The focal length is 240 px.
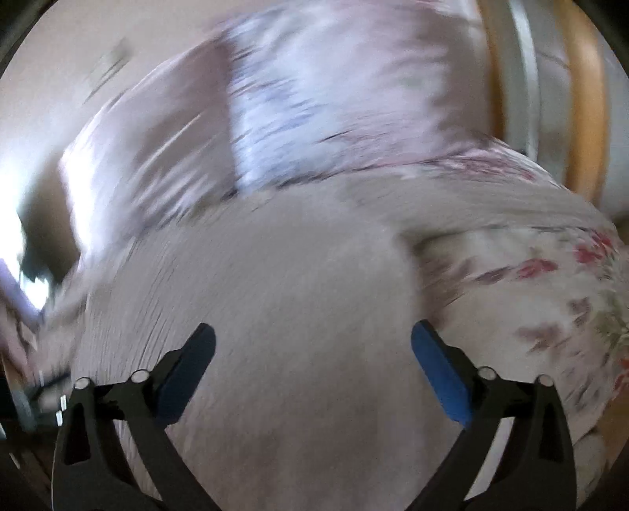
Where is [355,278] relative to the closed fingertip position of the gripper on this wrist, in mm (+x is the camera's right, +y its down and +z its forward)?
(32, -18, 64)

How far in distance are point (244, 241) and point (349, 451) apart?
25.1cm

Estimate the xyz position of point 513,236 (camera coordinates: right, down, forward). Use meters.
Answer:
(0.204, -0.020, 0.186)

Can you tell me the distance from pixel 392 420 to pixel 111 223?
58.8 cm

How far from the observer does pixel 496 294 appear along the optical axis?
0.148 m

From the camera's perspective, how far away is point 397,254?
0.196m

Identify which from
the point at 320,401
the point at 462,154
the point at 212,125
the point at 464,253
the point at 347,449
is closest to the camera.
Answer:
the point at 347,449

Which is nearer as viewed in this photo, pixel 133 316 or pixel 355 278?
pixel 355 278

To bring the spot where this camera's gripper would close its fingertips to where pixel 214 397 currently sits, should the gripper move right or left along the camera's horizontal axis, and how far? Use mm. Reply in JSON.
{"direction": "left", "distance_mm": 70}

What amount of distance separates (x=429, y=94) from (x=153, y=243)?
0.535 metres

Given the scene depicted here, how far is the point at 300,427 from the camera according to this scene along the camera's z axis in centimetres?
11.2

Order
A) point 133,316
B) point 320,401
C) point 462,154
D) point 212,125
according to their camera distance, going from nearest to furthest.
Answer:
1. point 320,401
2. point 133,316
3. point 462,154
4. point 212,125

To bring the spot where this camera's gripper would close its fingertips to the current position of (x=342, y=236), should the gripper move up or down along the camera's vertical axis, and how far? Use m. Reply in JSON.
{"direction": "up", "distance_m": 0.056}

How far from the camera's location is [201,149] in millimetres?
376

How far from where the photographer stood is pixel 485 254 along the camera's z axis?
0.590 ft

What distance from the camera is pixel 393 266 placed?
0.621ft

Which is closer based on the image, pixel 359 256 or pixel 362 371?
pixel 362 371

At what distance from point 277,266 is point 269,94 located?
0.299 meters

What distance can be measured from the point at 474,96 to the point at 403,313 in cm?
61.4

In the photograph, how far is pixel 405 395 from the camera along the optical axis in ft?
0.363

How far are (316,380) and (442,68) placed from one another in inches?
18.86

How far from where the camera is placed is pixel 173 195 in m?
0.399

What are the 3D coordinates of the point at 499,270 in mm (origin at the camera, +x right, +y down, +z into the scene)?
(158, 13, 162)

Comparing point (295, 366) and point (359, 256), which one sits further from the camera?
point (359, 256)

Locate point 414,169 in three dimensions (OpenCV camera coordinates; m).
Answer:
(0.162, -0.139, 0.350)

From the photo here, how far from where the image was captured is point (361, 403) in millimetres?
116

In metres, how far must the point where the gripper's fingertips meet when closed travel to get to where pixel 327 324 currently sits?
0.040
